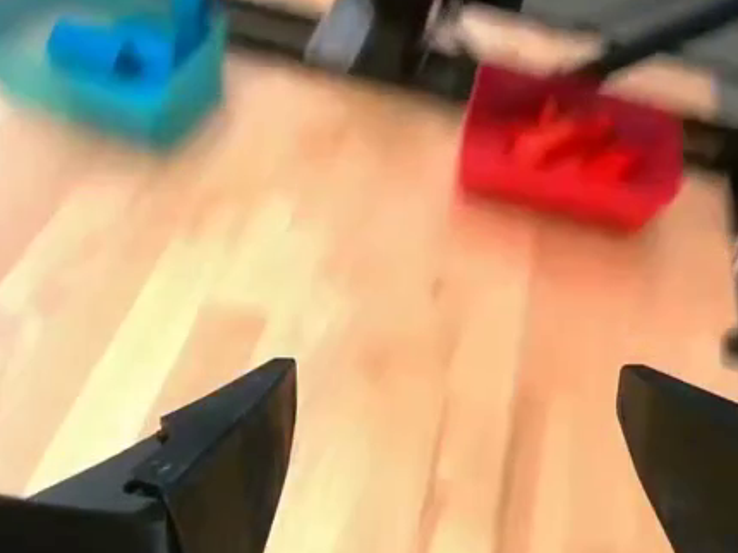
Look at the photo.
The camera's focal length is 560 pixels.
<question>Along the gripper frame's vertical axis, how far is the red tray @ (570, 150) from where the gripper points?</question>
<answer>up 0.4 inches</answer>
<question>How far apart sideways are the gripper tips and the red tray, and in what direction?</question>
<answer>right 5.1 inches</answer>
<question>Looking down the gripper's axis, how far ahead of the tips is the red tray?</question>
<answer>16.6 inches</answer>
